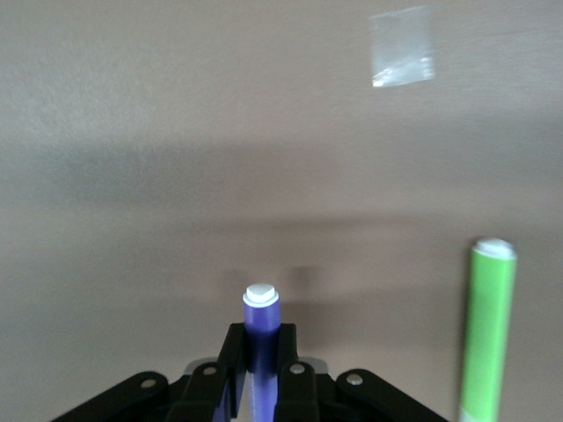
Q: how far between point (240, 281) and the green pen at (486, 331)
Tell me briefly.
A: Best guess: 4.9 in.
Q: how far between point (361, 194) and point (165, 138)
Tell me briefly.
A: Best guess: 3.7 in.
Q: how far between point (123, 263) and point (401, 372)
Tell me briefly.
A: Best guess: 6.2 in.
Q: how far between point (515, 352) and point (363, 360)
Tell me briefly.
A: Best guess: 3.1 in.
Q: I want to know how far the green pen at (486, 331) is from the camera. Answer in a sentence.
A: It's 6.6 in away.
